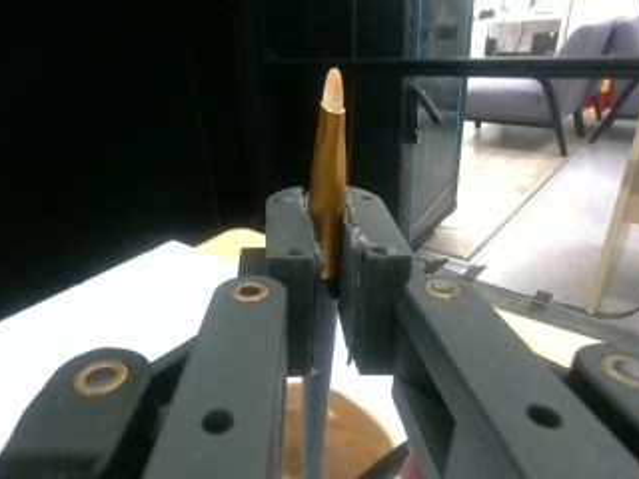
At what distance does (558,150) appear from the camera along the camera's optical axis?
308.3cm

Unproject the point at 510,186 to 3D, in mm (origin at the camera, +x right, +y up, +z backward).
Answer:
(1073, 299, -2528)

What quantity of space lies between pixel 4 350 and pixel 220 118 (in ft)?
3.402

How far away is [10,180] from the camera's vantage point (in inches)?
35.73

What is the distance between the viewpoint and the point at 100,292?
0.432 metres

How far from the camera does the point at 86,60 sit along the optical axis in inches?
38.84

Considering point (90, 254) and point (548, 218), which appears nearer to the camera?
point (90, 254)

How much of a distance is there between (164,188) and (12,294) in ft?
1.561

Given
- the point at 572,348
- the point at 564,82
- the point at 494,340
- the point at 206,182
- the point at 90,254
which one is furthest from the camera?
the point at 564,82

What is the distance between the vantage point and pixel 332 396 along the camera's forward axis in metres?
0.208

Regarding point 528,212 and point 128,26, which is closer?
point 128,26

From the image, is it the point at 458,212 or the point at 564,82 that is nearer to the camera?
the point at 458,212

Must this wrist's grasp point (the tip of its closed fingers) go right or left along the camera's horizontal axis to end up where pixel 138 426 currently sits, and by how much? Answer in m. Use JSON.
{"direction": "left", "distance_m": 0.024}

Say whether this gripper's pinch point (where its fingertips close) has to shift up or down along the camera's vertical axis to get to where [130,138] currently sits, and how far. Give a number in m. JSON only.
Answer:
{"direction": "up", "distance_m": 0.275}

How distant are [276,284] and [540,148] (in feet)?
11.475

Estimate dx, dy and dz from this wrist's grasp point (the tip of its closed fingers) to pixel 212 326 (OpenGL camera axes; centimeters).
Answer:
(-1.7, -0.7, 4.9)

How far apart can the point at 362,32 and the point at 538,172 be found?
1898mm

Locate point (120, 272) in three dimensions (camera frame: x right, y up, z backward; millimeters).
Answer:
(-220, -37, -466)

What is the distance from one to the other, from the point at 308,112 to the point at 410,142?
0.378 m

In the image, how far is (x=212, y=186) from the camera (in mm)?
1387

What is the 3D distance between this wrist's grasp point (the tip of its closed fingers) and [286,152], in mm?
1302

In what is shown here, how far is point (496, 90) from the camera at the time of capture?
293.8cm

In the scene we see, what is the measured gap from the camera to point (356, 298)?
0.087m

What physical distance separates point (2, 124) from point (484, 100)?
2.846 metres

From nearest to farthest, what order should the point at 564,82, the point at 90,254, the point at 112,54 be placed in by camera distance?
the point at 112,54
the point at 90,254
the point at 564,82

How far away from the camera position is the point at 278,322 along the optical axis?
67 millimetres

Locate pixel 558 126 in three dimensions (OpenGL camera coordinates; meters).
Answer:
(1.564, 0.743, -2.956)
